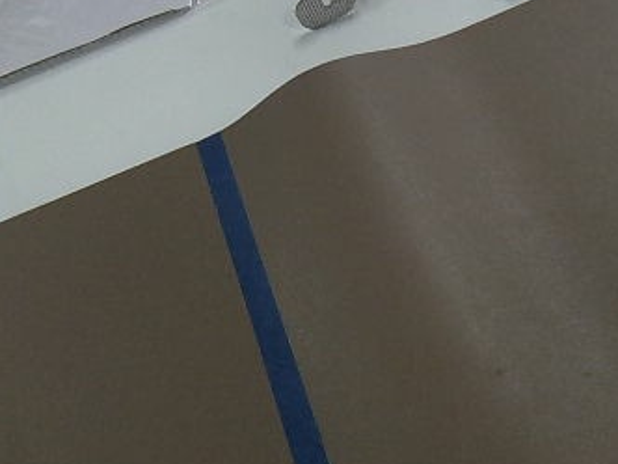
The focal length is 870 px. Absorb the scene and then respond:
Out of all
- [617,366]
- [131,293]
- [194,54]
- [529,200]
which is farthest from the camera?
[194,54]

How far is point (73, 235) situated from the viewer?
32.8 cm

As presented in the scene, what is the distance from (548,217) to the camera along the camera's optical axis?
0.276m

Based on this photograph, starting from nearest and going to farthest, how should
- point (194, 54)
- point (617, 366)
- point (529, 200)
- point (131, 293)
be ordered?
point (617, 366), point (529, 200), point (131, 293), point (194, 54)

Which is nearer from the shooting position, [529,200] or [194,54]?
[529,200]

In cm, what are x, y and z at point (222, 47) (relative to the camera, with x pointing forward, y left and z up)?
(51.1, 4.9, 10.7)

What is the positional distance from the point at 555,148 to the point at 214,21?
0.949ft

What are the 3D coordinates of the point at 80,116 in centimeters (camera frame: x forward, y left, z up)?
(51.3, 12.9, 6.6)

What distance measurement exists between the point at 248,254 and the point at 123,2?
303 millimetres

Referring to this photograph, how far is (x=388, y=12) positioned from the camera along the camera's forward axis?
19.30 inches

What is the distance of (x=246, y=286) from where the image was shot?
0.295m

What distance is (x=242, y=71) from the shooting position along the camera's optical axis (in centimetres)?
49.7

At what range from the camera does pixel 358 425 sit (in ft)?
0.848

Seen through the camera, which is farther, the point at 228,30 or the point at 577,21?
the point at 228,30

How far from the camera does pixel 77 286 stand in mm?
316

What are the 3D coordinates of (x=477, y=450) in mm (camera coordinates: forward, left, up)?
(244, -48, -63)

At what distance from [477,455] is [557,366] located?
3.6 centimetres

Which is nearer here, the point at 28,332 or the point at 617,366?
the point at 617,366

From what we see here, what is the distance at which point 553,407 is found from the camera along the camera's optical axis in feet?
0.801

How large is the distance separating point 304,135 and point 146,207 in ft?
0.209

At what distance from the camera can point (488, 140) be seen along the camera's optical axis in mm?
298

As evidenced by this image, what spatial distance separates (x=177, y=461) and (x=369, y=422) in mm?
61

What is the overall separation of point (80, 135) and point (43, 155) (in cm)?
2.3
